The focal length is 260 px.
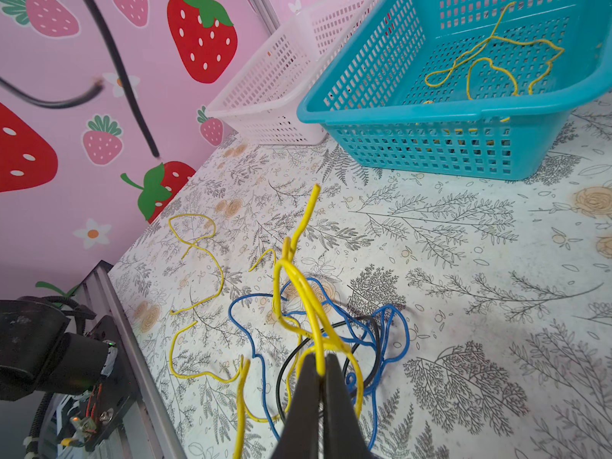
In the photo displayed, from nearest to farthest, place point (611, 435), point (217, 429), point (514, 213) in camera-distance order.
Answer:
point (611, 435) → point (514, 213) → point (217, 429)

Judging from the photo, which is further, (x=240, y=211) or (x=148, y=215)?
(x=148, y=215)

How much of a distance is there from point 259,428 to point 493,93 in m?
0.42

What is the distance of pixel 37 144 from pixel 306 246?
56.2 centimetres

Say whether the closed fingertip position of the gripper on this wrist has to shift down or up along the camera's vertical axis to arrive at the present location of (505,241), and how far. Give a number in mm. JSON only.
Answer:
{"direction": "up", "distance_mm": 38}

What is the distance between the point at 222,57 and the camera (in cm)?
68.4

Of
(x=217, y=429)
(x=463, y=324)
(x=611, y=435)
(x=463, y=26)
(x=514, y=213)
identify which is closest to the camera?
(x=611, y=435)

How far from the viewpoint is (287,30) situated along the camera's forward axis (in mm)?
583

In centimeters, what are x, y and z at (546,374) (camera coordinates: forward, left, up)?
(15.6, -15.3, -8.6)

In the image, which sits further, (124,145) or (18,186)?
(124,145)

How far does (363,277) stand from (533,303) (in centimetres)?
13.4

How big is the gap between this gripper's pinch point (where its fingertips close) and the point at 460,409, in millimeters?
140

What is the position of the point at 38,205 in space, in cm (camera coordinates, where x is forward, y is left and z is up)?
(53.4, 51.9, 4.5)

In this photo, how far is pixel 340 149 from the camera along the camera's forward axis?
0.40 metres

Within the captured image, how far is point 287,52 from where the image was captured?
58.9 cm

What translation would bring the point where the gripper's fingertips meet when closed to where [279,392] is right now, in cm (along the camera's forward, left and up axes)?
(13.5, 2.8, -8.5)

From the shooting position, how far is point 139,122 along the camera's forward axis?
603 mm

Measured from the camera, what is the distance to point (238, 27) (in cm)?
69.3

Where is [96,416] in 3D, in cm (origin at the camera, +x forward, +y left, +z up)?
(33.1, 25.0, -21.0)

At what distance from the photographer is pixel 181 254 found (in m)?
0.47

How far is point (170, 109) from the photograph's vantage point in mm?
638

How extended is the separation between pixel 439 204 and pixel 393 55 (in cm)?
25.2

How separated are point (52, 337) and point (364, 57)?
50.9cm

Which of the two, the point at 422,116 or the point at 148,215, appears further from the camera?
the point at 148,215

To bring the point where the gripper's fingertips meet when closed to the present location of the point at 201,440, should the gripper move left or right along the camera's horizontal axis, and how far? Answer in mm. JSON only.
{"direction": "left", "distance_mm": 104}

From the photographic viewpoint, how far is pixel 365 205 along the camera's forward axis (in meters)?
0.31

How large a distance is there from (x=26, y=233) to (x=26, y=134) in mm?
177
